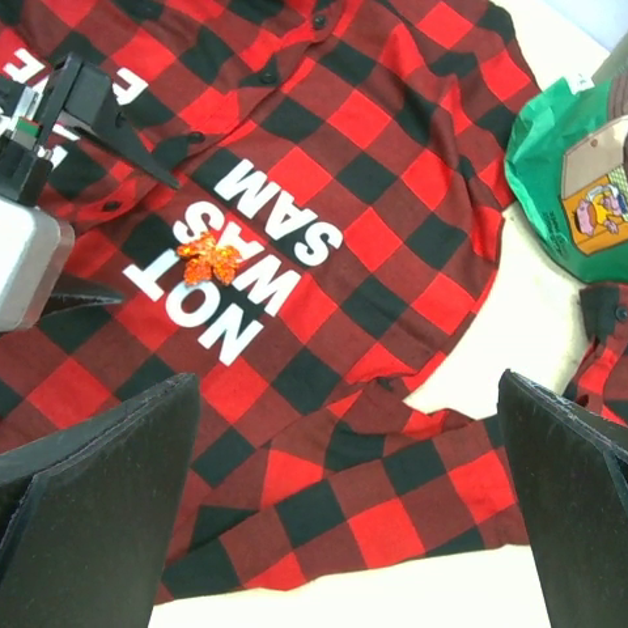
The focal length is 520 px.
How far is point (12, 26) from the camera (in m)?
0.40
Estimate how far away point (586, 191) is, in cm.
36.3
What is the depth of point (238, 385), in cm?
35.3
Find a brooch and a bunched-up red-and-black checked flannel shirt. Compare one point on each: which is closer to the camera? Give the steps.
Brooch: pixel (212, 261), depth ≈ 37.3 cm
Bunched-up red-and-black checked flannel shirt: pixel (331, 134), depth ≈ 41.9 cm
Compare the depths: 37.3 < 41.9
Answer: brooch
